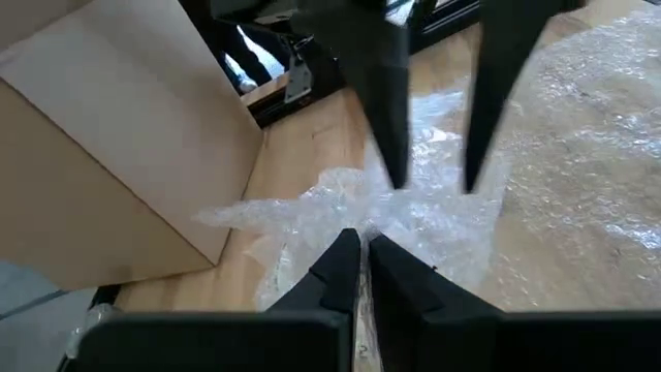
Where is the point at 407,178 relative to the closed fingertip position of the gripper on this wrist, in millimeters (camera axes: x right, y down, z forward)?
(23, -24, 41)

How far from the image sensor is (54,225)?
0.345m

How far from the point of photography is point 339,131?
0.470 metres

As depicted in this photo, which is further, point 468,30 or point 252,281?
point 468,30

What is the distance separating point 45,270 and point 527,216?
1.815 ft

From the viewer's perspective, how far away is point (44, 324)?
461 millimetres

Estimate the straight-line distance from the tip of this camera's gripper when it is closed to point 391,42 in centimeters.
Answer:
9.0

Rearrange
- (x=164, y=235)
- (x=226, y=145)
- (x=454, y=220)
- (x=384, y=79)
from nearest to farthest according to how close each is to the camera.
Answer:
(x=384, y=79) < (x=454, y=220) < (x=164, y=235) < (x=226, y=145)

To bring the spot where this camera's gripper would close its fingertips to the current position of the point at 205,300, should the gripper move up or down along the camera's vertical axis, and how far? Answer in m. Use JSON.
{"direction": "down", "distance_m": 0.107}

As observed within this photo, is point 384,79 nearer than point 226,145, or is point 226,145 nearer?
point 384,79

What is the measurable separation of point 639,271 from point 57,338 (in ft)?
1.985

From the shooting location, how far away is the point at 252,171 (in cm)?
50.9

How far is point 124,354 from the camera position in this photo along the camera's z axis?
3.5cm

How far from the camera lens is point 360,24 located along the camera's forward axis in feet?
0.424

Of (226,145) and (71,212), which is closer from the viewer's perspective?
(71,212)

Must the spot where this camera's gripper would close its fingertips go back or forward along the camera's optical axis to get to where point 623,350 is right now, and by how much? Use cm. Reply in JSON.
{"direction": "back", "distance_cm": 7.4}

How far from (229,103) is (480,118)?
16.44 inches

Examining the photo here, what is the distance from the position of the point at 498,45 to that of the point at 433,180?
209 mm

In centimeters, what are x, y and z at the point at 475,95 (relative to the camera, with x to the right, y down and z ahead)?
(5.2, -3.4, 12.2)

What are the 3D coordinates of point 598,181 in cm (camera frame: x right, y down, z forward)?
(20.1, -0.6, 25.0)

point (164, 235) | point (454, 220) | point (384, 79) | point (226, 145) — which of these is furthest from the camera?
point (226, 145)

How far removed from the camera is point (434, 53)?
48.7 centimetres

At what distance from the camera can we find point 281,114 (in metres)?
0.571

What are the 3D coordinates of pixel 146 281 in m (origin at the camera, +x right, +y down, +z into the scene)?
(-0.257, 0.127, 0.456)

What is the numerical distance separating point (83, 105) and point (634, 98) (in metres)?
0.460

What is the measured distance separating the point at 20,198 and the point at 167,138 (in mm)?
141

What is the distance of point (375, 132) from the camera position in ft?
0.481
